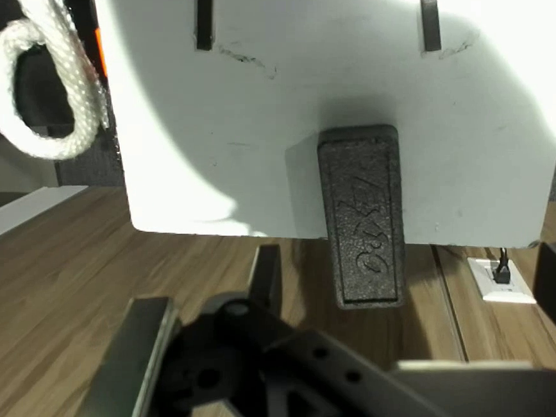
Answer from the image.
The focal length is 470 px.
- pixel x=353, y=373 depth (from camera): 3.3 inches.
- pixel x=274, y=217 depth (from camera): 13.6 inches.
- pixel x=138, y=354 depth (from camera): 3.8 inches.
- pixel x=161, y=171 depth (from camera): 14.0 inches.
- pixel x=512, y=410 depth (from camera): 3.2 inches.
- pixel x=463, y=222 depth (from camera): 12.5 inches.
